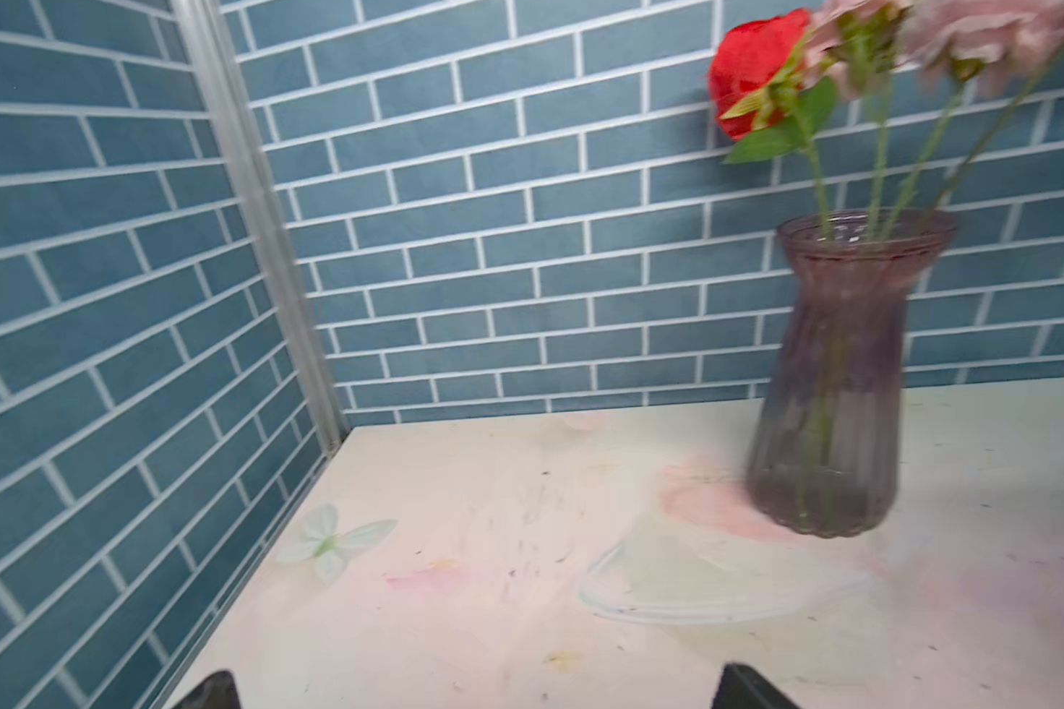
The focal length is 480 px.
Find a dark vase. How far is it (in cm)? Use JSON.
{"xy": [824, 449], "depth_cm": 36.4}
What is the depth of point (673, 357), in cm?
60.0
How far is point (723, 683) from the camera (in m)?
0.093
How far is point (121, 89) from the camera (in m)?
0.431
